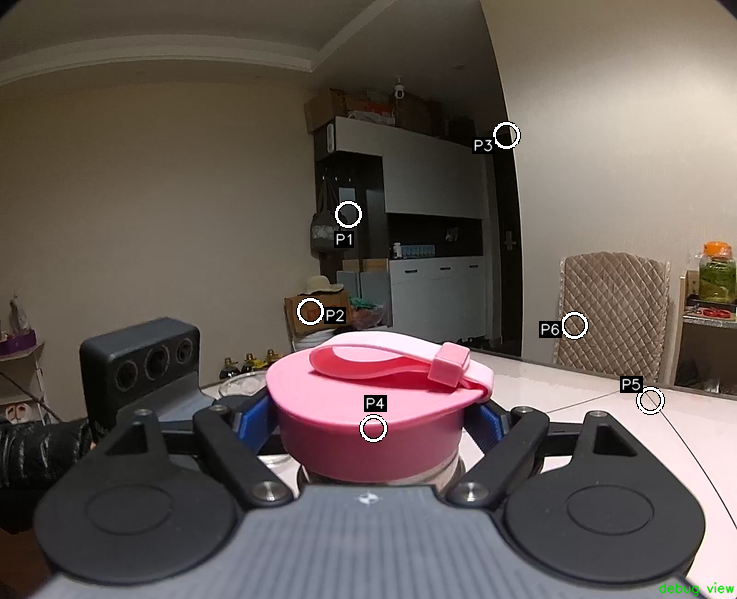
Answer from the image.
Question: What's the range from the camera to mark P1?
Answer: ~7.8 feet

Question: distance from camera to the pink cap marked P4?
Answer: ~0.3 feet

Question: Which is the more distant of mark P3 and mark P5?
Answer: Mark P3

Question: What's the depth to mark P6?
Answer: ~3.3 feet

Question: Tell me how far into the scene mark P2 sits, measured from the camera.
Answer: ~6.9 feet

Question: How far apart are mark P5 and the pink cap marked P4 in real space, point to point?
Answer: ~1.7 feet

